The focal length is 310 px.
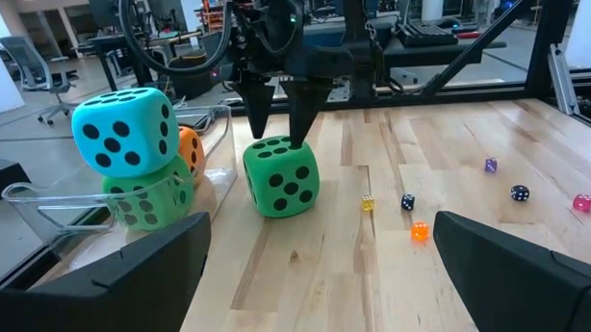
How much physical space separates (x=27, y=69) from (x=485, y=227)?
5.174 meters

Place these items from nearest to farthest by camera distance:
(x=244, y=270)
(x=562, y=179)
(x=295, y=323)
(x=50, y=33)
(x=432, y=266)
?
1. (x=295, y=323)
2. (x=432, y=266)
3. (x=244, y=270)
4. (x=562, y=179)
5. (x=50, y=33)

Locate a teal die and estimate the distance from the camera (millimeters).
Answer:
[120, 127], 308 millimeters

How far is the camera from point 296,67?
293 millimetres

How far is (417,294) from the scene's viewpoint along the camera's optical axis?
0.869 feet

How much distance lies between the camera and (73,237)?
35.7 centimetres

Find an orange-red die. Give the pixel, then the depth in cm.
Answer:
[191, 145], 46.3 cm

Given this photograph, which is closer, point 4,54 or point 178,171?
point 178,171

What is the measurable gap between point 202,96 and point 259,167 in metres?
4.662

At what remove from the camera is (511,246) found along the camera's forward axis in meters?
0.077

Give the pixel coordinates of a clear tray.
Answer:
[43,200]

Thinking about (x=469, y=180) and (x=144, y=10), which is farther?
(x=144, y=10)

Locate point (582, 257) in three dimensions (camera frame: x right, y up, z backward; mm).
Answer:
(260, -83, -278)

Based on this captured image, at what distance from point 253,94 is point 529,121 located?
499 millimetres

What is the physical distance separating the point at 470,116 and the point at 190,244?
2.121 ft

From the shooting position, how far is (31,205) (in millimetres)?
285

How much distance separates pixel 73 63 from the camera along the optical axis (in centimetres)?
476.6

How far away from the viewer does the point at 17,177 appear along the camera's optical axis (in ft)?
8.497

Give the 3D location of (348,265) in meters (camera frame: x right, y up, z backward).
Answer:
(0.052, -0.097, -0.304)

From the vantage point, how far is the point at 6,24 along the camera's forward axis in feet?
14.083
